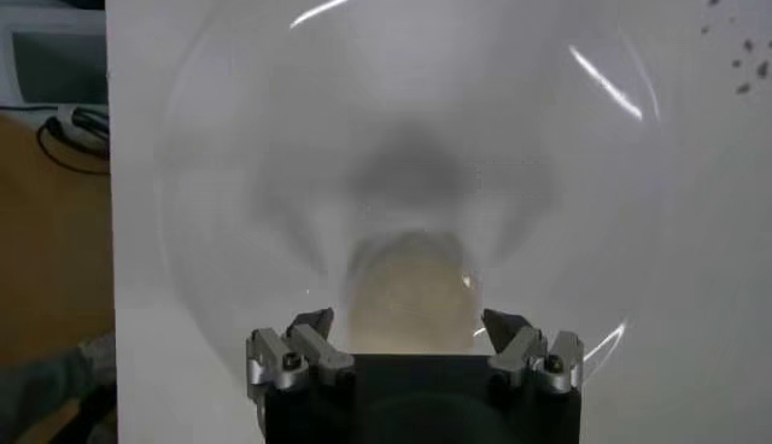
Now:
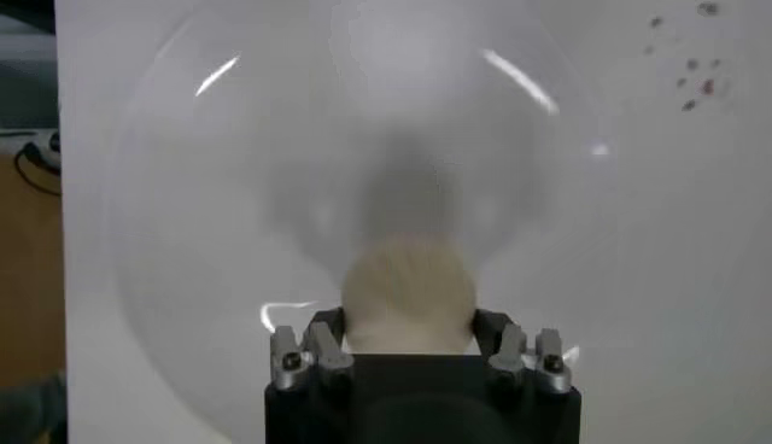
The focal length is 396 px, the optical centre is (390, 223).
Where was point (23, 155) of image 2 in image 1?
[45, 129]
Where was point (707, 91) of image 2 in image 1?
[762, 74]
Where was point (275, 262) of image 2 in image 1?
[317, 238]
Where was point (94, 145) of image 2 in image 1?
[140, 117]
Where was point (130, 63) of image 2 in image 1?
[176, 34]
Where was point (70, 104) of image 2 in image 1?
[116, 75]
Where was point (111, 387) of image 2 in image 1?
[155, 357]
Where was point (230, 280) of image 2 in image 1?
[273, 255]
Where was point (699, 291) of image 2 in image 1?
[740, 279]
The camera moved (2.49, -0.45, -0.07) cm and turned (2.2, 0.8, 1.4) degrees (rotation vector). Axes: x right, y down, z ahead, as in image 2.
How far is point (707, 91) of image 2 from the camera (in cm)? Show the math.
Match in image 1: (762, 74)
Lens distortion: small
With the camera's turn undone = (762, 74) rotated by (-2.2, -0.8, -1.4) degrees = (743, 84)
Parallax in x = 743 - 707 = 36 px
Pixels from centre = 743 - 390 = 353 px
Depth = (focal length · move right - pixels from centre · move ahead) / parallax = (396 · 2.49 - 353 · (-0.07)) / 36 = (986.04 - (-24.71)) / 36 = 1010.75 / 36 = 28.1 cm
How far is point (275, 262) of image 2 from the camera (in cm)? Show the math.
Match in image 1: (317, 238)
Lens distortion: small
With the camera's turn undone = (317, 238) rotated by (-2.2, -0.8, -1.4) degrees = (312, 255)
Parallax in x = 312 - 275 = 37 px
Pixels from centre = 312 - 390 = -78 px
Depth = (focal length · move right - pixels from centre · move ahead) / parallax = (396 · 2.49 - (-78) · (-0.07)) / 37 = (986.04 - 5.46) / 37 = 980.58 / 37 = 26.5 cm
